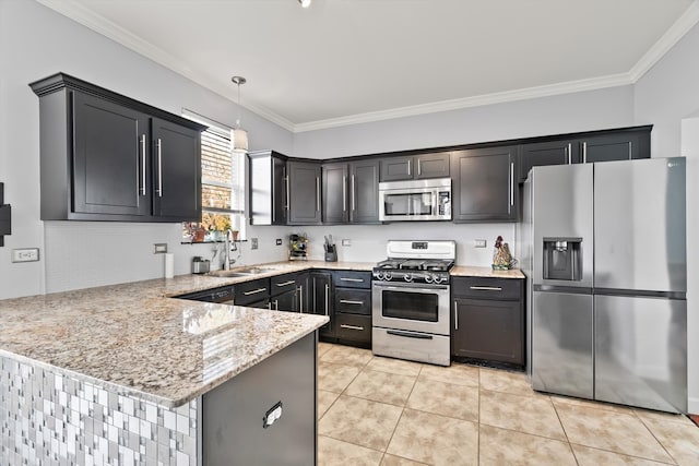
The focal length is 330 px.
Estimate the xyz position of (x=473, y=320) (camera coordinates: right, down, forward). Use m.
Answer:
(1.22, 0.86, 3.23)

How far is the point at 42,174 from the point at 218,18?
1.57 meters

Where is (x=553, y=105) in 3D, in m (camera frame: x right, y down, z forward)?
(2.21, -1.39, 3.56)

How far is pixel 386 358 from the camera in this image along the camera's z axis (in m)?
3.48

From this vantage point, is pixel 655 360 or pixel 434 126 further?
pixel 434 126

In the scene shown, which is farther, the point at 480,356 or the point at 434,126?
the point at 434,126

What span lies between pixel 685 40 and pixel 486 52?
1.39 meters

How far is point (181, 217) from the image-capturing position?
2.65 m

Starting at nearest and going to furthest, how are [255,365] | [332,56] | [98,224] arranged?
[255,365]
[98,224]
[332,56]

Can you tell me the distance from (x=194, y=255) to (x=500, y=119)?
3.62 m

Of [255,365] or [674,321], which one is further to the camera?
[674,321]

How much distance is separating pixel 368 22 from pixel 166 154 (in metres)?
1.82

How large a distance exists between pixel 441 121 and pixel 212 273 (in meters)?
3.14

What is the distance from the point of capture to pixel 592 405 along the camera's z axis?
8.27 feet

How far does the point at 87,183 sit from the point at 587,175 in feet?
11.6

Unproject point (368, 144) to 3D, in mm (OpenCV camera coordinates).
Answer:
(256, -1186, 4398)

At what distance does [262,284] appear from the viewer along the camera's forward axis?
311cm

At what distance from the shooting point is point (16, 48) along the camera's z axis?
200 centimetres

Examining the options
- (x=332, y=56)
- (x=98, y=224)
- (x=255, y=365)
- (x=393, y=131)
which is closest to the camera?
(x=255, y=365)

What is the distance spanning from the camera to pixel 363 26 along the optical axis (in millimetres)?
2482

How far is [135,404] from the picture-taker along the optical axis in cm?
103

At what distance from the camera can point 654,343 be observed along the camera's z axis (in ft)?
7.91

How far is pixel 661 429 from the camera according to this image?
2.20 m
